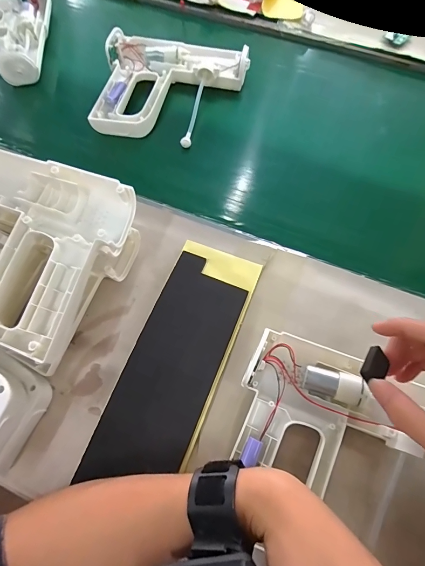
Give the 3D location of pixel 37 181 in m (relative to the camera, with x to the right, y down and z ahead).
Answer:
(-0.185, -0.107, 0.348)

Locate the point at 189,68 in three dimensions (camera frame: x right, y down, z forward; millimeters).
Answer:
(-37, -339, 520)

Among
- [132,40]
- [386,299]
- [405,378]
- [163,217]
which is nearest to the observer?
[405,378]

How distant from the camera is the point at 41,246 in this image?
362mm

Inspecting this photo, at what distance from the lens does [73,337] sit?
363 mm

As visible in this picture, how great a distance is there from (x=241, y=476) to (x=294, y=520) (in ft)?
0.139

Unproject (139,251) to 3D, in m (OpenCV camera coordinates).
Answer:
(-0.087, -0.038, 0.398)

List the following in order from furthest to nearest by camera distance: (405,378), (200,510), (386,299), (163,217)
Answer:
(163,217) > (386,299) > (405,378) > (200,510)

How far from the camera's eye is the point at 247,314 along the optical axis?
370 mm

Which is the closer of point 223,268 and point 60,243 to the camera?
point 60,243

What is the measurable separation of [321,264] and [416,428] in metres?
0.212

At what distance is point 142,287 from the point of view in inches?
15.22

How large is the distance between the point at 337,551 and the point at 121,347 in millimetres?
258

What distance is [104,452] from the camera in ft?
1.031

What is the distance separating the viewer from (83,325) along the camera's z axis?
0.370 meters

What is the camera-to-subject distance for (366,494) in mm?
304

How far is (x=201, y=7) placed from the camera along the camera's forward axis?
59.6 centimetres

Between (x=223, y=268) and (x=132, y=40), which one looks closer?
(x=223, y=268)

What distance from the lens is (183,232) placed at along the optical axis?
41.0 centimetres

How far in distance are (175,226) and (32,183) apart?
16.2cm

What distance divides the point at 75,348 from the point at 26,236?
129mm

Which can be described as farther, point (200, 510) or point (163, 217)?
point (163, 217)

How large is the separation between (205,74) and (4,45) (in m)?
0.323
